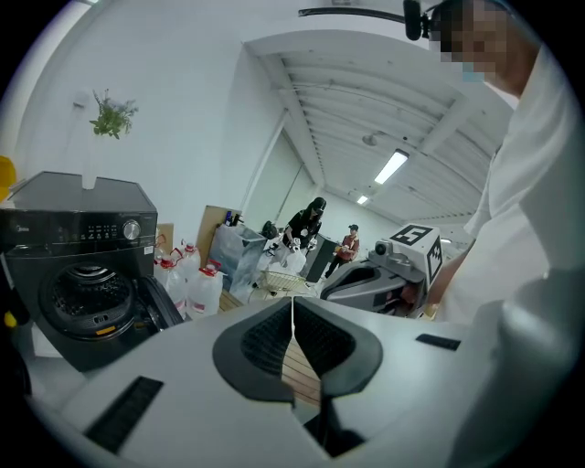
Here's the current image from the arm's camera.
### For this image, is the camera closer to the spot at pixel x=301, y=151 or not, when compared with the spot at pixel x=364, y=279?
no

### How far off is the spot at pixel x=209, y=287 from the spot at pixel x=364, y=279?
1.02 m

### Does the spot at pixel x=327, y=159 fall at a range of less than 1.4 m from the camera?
no

